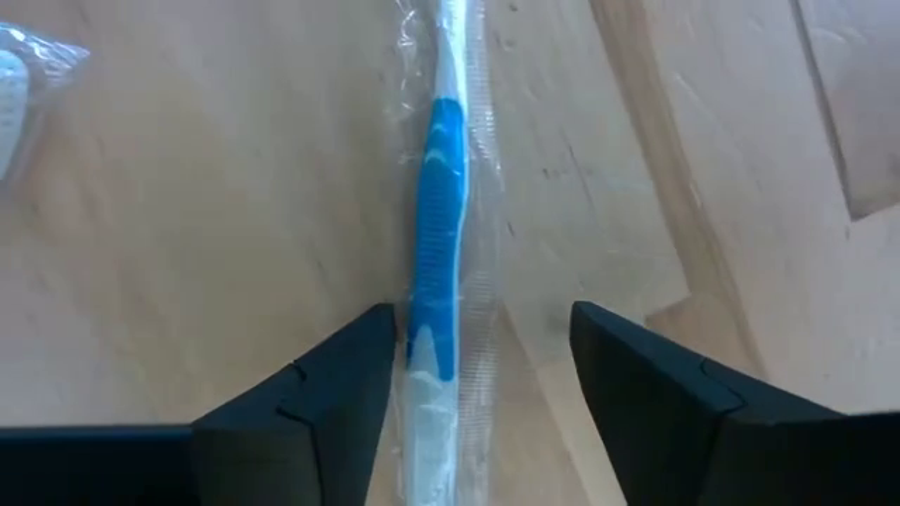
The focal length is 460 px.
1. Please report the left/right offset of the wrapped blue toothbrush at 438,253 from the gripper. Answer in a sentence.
The lateral offset of the wrapped blue toothbrush at 438,253 from the gripper fingertips is 12 millimeters to the left.
